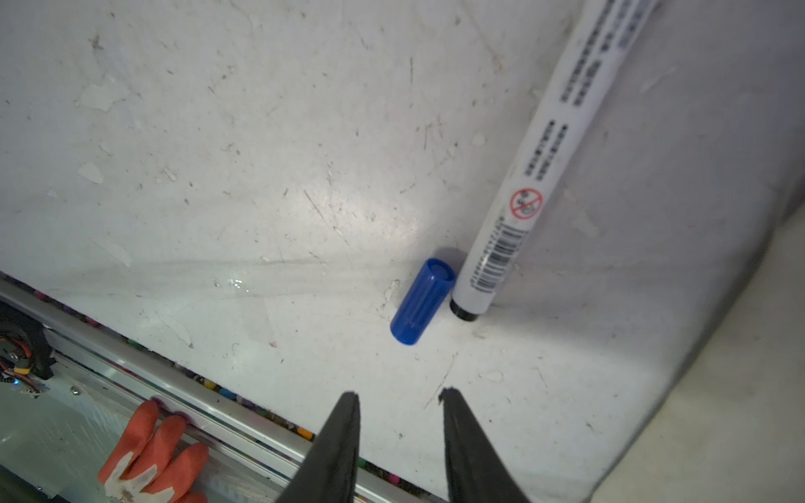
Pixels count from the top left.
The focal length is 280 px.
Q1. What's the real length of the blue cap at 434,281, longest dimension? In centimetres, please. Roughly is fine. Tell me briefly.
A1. About 4 cm.

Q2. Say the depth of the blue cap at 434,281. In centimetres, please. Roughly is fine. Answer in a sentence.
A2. It's roughly 10 cm from the lens.

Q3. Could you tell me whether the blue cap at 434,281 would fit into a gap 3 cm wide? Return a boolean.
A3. true

